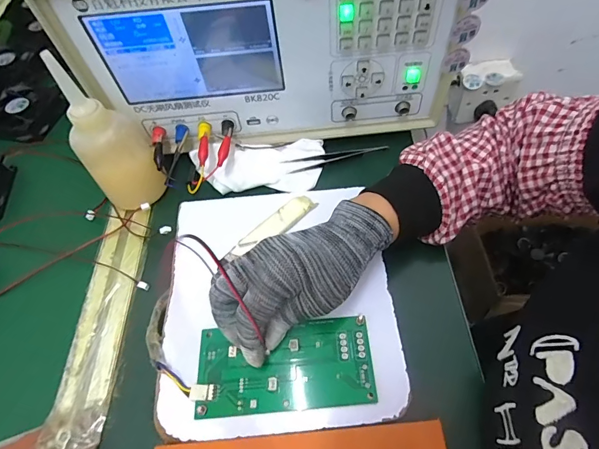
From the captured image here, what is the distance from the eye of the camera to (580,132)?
0.851 feet

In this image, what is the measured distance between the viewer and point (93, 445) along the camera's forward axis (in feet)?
0.950

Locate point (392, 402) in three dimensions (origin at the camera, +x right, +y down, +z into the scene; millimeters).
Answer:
(70, 133, 279)

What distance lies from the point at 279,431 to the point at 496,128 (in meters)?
0.314

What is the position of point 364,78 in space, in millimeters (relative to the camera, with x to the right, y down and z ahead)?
(66, -147, 360)

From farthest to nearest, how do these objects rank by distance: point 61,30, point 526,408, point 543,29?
1. point 543,29
2. point 61,30
3. point 526,408

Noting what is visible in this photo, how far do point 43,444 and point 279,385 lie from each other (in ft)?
0.586

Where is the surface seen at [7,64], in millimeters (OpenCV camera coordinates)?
(-413, -229, 536)

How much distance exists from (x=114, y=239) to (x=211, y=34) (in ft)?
0.737

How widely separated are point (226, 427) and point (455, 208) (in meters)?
0.257

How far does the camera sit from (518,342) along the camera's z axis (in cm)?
24.6

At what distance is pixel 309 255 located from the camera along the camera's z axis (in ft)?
0.870

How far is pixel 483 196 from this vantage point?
1.069 ft

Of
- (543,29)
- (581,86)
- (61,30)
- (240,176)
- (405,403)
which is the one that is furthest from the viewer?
(581,86)

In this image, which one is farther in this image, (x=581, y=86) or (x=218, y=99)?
(x=581, y=86)

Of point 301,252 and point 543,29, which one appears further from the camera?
point 543,29

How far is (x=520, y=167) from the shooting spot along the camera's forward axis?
306 mm

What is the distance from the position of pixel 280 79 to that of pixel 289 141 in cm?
7.5

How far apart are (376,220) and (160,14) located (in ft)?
0.803

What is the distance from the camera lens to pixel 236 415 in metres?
0.279

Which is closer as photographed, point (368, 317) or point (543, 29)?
point (368, 317)

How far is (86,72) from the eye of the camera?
1.117ft

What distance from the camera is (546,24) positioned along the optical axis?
0.510 metres
